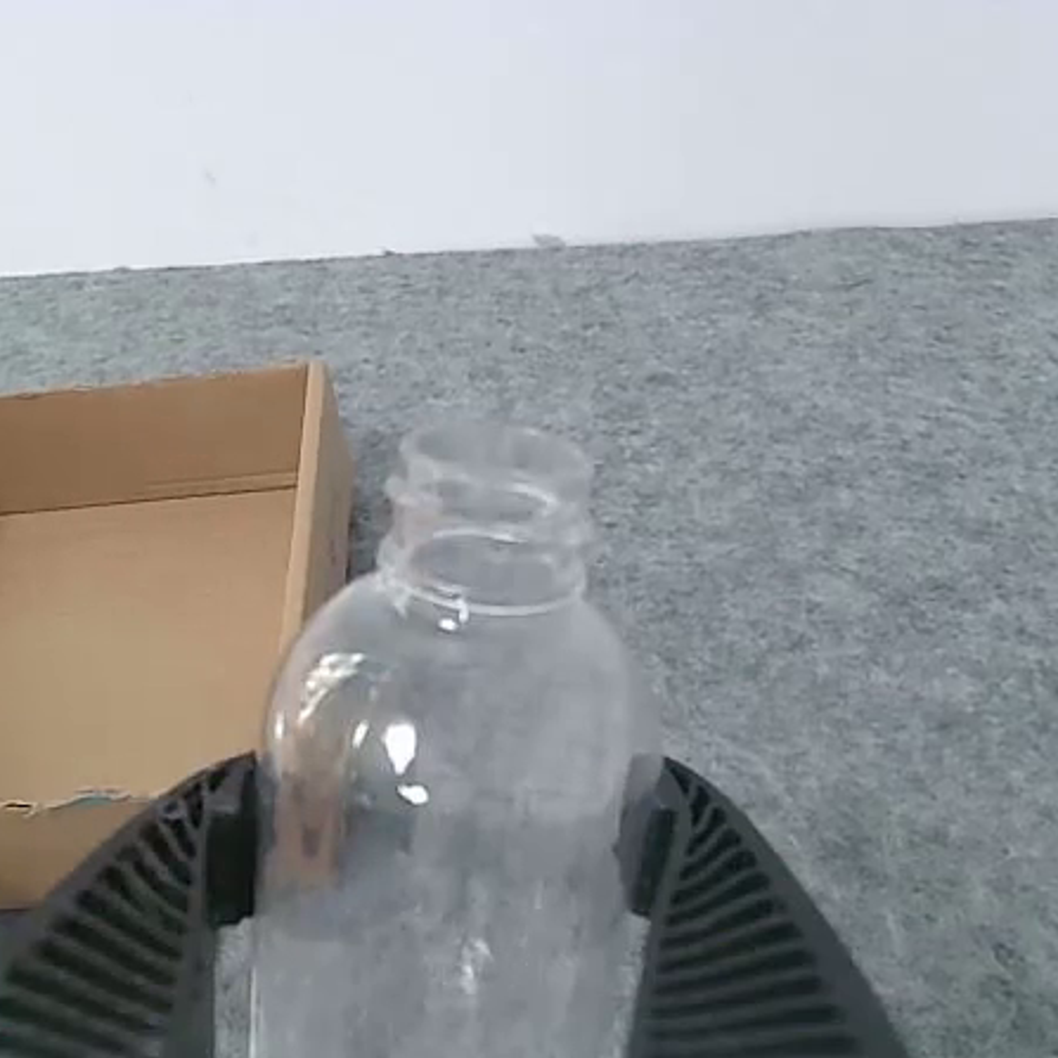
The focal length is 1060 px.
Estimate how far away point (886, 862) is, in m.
0.249
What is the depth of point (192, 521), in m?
0.361
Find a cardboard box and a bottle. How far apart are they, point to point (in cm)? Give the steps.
Cardboard box: pixel (22, 609), depth ≈ 34.2 cm
Bottle: pixel (439, 969), depth ≈ 12.2 cm
Gap across the image ≈ 13.7 cm
Depth gap = 34.2 - 12.2 = 22.0 cm
Distance = √(gap across the image² + depth gap²) = √(13.7² + 22.0²) = 25.9 cm
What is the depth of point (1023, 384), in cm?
35.5
